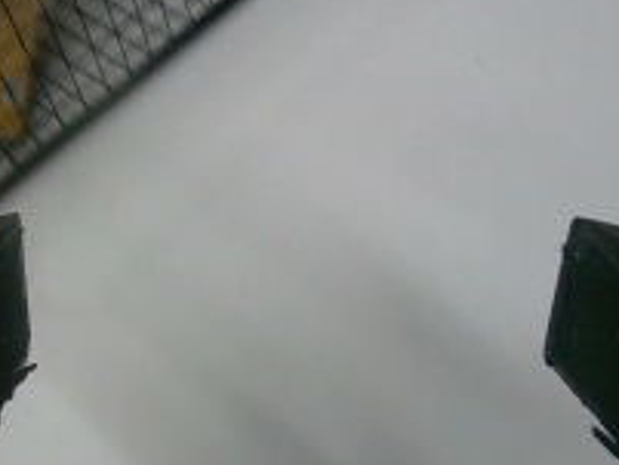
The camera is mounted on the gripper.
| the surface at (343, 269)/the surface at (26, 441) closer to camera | the surface at (26, 441) |
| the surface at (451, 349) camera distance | 23 centimetres |
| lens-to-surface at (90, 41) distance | 30 centimetres |
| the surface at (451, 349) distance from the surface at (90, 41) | 21 centimetres |
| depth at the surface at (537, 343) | 23 centimetres |
